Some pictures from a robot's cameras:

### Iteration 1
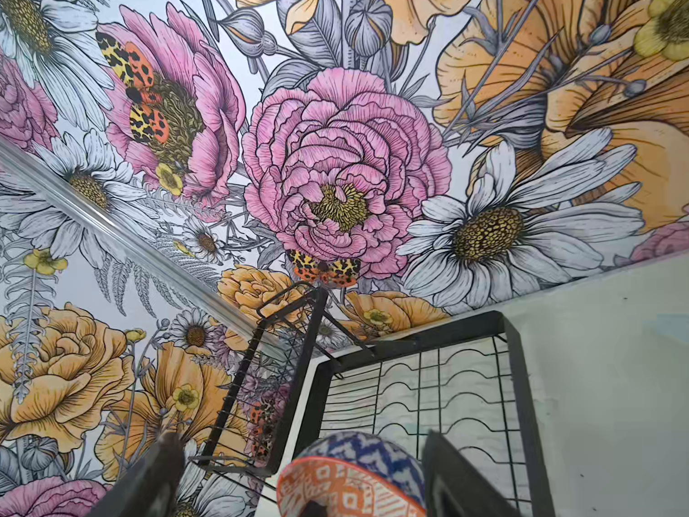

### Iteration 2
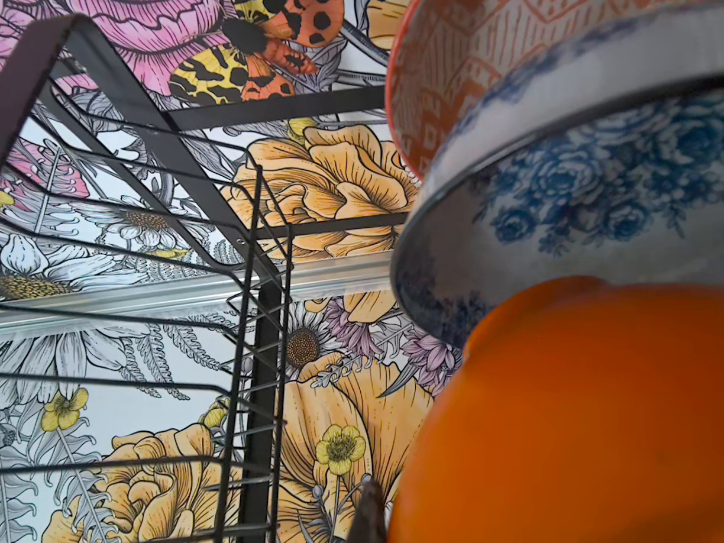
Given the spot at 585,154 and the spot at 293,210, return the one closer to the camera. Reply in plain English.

I'd say the spot at 585,154.

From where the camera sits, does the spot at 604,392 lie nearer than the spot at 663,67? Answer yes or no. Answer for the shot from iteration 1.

No

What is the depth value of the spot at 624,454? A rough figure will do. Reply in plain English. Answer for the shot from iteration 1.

That's 354 millimeters.

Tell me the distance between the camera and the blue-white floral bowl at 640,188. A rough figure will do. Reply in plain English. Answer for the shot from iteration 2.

Its depth is about 122 millimeters.

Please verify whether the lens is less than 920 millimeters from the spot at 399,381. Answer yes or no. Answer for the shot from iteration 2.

Yes

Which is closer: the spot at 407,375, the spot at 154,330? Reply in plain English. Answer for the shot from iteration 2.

The nearer one is the spot at 407,375.

